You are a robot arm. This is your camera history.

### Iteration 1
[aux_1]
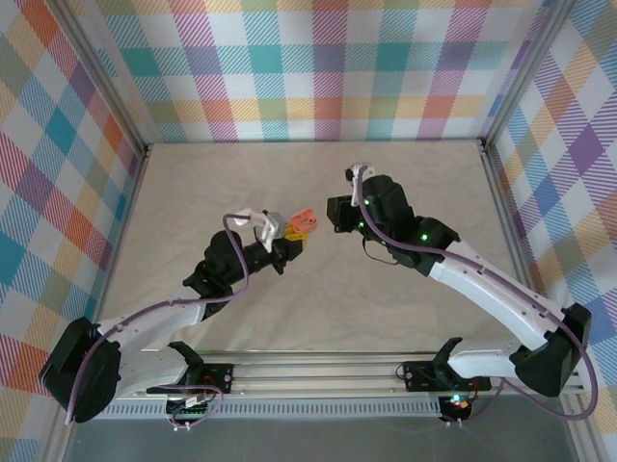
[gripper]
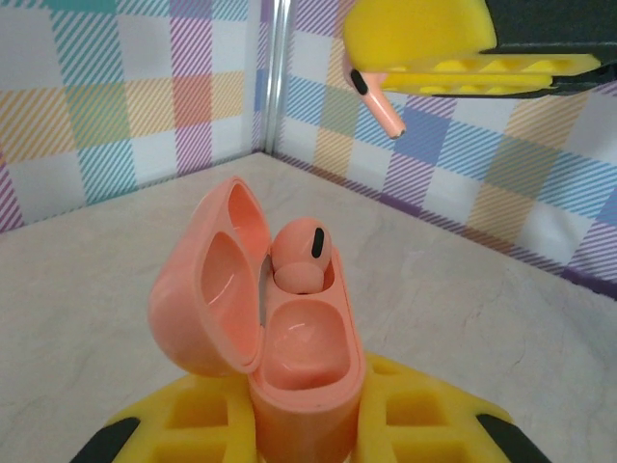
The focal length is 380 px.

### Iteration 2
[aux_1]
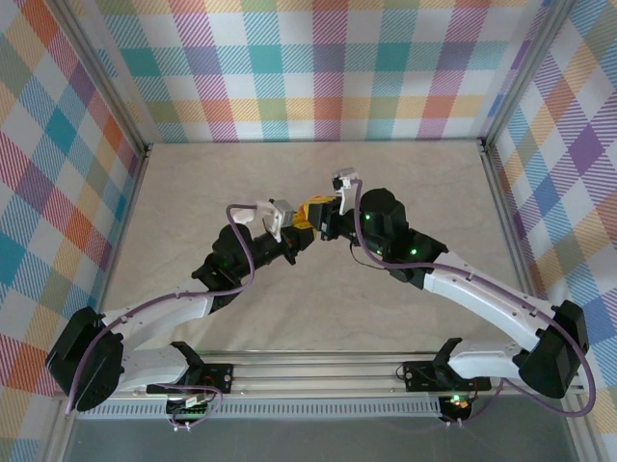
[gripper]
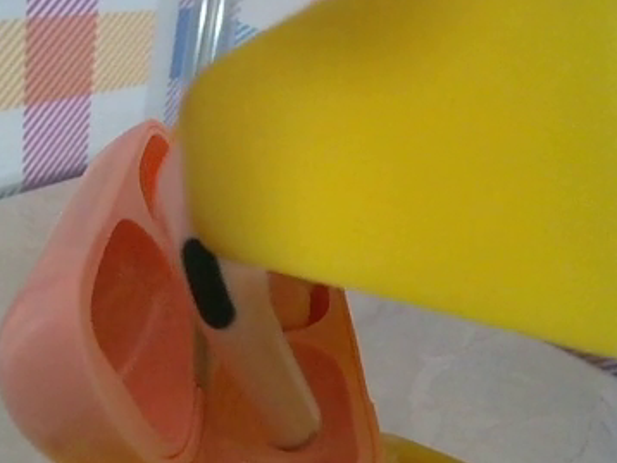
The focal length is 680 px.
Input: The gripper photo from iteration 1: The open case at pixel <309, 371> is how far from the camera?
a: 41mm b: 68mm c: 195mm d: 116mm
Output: b: 68mm
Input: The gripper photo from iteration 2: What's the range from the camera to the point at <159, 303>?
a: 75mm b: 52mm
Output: a: 75mm
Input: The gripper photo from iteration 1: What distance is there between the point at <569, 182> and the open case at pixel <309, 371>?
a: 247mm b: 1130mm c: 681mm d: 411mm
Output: c: 681mm
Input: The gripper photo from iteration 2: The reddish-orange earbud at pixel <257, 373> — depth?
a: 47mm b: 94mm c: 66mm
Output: c: 66mm
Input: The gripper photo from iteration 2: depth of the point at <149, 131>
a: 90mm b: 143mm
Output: a: 90mm
